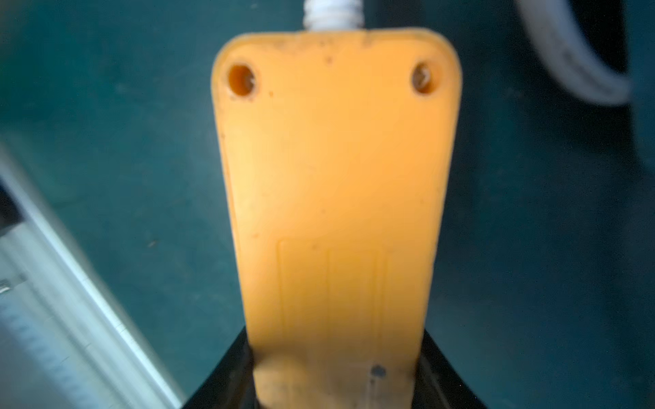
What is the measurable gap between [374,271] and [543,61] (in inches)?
3.00

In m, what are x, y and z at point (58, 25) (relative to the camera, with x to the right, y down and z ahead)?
(-0.117, -0.068, 0.099)

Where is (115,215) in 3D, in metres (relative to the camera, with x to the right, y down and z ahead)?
(-0.119, 0.012, 0.128)

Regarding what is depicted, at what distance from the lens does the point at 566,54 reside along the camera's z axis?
2.57 inches

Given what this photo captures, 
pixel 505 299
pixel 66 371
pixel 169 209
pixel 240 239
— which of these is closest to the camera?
pixel 240 239

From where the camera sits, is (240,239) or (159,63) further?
(159,63)

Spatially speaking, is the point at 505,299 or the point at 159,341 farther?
the point at 159,341

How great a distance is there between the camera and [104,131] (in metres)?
0.111

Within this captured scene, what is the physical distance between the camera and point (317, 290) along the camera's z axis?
0.063 meters

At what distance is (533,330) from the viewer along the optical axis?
94 millimetres

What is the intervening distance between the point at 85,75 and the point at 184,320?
0.131m

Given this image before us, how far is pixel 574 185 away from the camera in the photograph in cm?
7.6

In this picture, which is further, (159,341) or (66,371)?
(66,371)

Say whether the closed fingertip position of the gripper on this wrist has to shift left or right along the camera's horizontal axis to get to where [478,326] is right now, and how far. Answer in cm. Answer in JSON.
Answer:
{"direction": "right", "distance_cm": 6.5}

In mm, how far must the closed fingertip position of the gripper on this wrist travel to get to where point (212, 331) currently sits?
88

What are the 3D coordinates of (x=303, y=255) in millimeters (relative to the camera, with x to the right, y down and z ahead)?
(-6, 15, 61)

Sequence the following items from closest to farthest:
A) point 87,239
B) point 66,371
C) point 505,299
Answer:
1. point 505,299
2. point 87,239
3. point 66,371

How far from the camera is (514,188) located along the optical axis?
0.080m

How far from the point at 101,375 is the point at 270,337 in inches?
8.76

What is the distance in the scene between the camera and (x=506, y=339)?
0.098 m

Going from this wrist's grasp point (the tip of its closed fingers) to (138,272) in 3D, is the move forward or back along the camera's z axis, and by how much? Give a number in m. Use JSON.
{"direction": "forward", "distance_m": 0.043}

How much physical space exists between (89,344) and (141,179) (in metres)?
0.152

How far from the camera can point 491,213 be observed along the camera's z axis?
0.084m

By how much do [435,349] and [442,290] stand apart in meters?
0.031

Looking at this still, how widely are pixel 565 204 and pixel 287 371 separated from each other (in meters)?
0.105

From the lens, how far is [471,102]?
7.5 centimetres

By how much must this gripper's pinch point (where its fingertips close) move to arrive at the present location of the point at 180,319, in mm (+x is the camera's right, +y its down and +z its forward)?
(-93, 24, 48)
